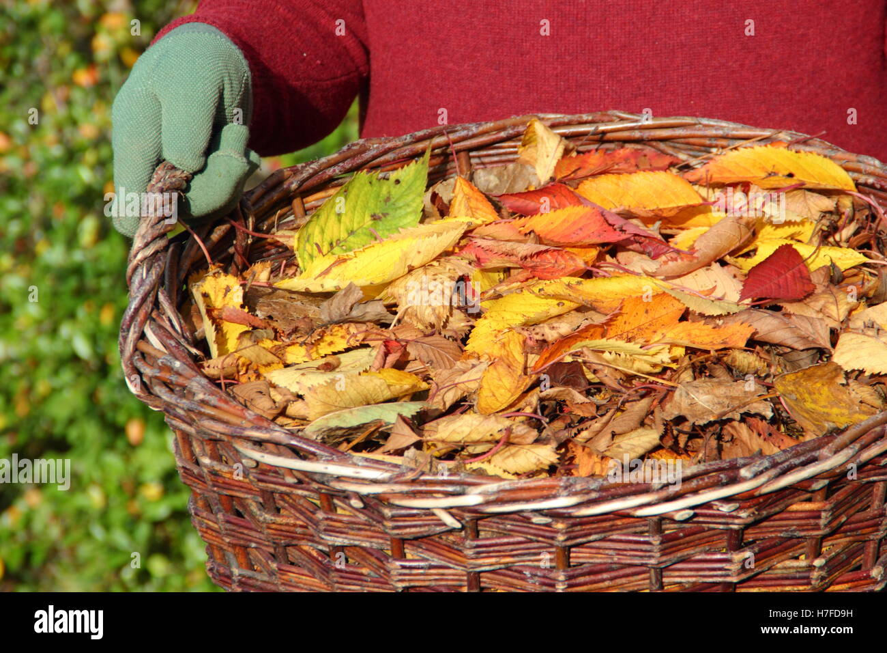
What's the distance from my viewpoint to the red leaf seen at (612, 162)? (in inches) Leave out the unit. 30.8
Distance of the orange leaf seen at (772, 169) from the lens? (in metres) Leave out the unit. 0.763
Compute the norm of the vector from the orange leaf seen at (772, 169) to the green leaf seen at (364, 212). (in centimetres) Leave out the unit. 24.7
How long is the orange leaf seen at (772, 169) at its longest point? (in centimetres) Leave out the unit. 9.7
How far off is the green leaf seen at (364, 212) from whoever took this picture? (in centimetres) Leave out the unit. 75.7
